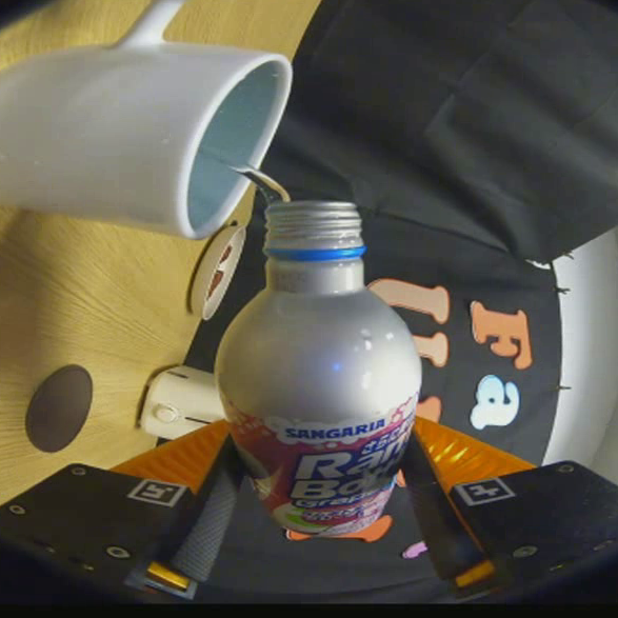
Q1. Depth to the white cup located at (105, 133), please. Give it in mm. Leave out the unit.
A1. 73

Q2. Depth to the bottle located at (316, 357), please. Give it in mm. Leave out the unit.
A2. 86

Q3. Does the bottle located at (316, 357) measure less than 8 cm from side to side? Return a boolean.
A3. true

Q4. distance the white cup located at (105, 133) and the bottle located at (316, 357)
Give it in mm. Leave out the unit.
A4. 93

